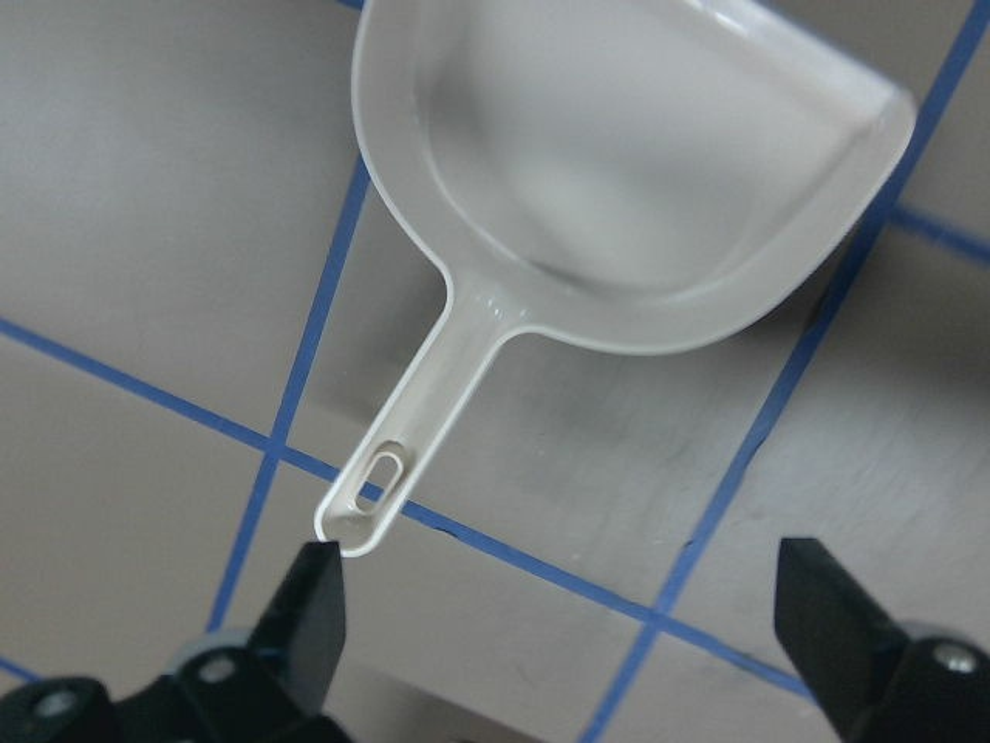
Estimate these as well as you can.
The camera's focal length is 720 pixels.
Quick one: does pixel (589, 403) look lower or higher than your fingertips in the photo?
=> Pixel (589, 403) is higher in the photo.
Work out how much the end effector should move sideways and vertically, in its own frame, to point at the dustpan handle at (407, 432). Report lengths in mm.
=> Go 63 millimetres left and 30 millimetres down.
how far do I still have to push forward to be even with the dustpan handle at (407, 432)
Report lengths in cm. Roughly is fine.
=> 18 centimetres or so.
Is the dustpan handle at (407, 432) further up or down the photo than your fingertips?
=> The dustpan handle at (407, 432) is further up in the photo.
